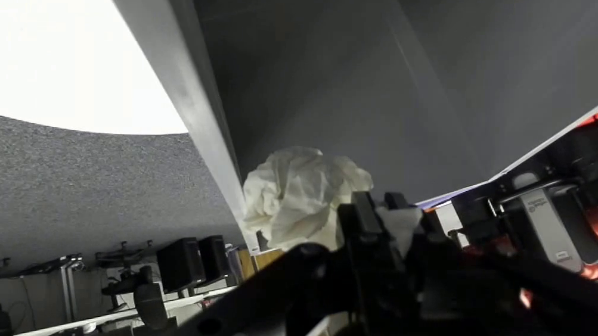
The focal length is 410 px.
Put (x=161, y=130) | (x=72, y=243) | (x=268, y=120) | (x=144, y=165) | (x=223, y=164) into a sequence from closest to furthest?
(x=223, y=164) < (x=268, y=120) < (x=161, y=130) < (x=144, y=165) < (x=72, y=243)

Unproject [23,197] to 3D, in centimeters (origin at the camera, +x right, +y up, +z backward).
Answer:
(-187.2, -20.1, -276.9)

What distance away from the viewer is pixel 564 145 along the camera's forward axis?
165.5 cm

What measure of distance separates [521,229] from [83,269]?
4569mm

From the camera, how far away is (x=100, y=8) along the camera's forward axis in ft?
2.097

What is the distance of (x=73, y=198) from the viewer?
303.7 centimetres

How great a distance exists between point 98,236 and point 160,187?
1.164 metres

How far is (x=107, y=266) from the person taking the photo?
477.5 cm

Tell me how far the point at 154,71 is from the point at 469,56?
551 mm

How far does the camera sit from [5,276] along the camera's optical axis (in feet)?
13.592

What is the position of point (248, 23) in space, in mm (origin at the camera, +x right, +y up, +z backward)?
(-89, 257, -726)

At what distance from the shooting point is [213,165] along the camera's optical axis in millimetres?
243

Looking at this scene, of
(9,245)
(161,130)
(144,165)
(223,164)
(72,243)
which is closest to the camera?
(223,164)

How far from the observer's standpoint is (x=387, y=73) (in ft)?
2.297

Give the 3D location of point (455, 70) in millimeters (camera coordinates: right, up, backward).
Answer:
(244, 152, -639)

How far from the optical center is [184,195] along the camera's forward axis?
12.164 ft

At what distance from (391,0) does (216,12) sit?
12.47 inches

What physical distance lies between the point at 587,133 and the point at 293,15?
1.467m

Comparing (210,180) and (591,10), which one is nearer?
(591,10)

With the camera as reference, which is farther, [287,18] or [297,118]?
[287,18]

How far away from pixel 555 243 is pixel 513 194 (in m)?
0.248

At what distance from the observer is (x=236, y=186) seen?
0.948ft

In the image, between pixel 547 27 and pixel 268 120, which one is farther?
pixel 268 120
